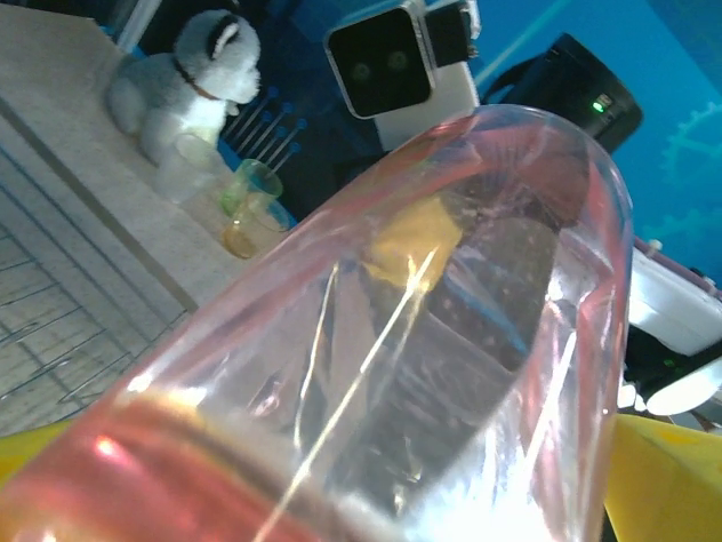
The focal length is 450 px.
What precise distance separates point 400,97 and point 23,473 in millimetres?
189

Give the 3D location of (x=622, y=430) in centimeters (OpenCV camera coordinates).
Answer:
(5.0, 3.0, 8.4)

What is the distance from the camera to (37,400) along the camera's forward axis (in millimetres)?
360

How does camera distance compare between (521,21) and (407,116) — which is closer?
(407,116)

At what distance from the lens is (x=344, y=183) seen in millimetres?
216

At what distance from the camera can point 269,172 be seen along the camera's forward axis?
0.688m

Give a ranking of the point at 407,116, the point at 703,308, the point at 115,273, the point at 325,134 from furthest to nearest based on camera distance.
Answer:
the point at 325,134 > the point at 115,273 > the point at 703,308 > the point at 407,116

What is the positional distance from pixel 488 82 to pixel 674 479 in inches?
26.47

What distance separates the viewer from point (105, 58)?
70.1cm

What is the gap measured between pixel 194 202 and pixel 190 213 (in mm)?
26

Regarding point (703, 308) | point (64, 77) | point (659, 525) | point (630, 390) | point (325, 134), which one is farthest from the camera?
point (325, 134)

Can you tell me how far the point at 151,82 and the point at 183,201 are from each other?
165mm

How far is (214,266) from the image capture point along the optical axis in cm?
59.9

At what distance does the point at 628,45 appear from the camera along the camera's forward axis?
58.8cm

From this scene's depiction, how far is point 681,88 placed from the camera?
1.929ft

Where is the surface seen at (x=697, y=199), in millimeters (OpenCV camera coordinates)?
(480, -102, 627)

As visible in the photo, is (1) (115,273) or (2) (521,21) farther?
(2) (521,21)

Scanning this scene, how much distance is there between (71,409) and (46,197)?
24.3cm

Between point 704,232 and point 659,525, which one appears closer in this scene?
point 659,525

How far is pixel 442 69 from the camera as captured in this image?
19.5 cm

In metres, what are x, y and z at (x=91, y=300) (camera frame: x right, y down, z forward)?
(-0.272, 0.030, 0.446)

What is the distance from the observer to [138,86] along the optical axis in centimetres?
60.6

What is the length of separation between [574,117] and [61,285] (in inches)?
18.26
